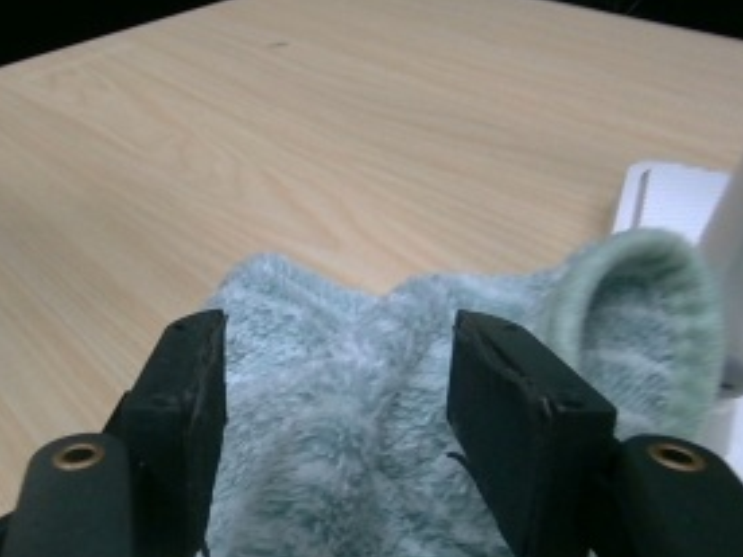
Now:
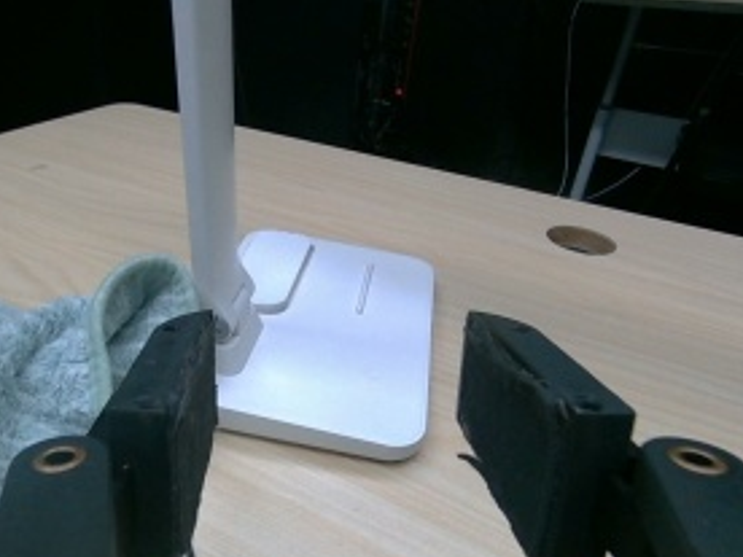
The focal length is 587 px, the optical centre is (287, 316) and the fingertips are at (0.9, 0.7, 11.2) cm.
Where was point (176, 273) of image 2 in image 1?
[682, 272]
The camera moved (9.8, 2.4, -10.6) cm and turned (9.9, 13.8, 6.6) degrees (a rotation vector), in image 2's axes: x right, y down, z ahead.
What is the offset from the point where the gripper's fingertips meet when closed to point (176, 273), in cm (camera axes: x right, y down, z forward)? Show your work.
In image 1: (682, 272)
Lens distortion: small
With the camera's turn undone = (682, 272) rotated by (-9.9, -13.8, -6.6) degrees = (500, 341)
Shift in x = 500 - 176 = 324 px
Pixels from centre = 500 - 287 = 213 px
Depth = (focal length * move right - pixels from centre * move ahead) / shift = (587 * 9.8 - 213 * (-10.6)) / 324 = (5752.6 - (-2257.8)) / 324 = 8010.4 / 324 = 24.7 cm
Right of the camera = (x - centre x) * depth / focal length = (176 - 287) * 24.7 / 587 = -4.7 cm
Down from the camera = (y - centre y) * depth / focal length = (273 - 316) * 24.7 / 587 = -1.8 cm
Offset = (right, down, depth) - fingertips = (-4.7, -1.8, 24.7) - (0.9, 0.7, 11.2) = (-5.6, -2.5, 13.5) cm
Between the fingers? no
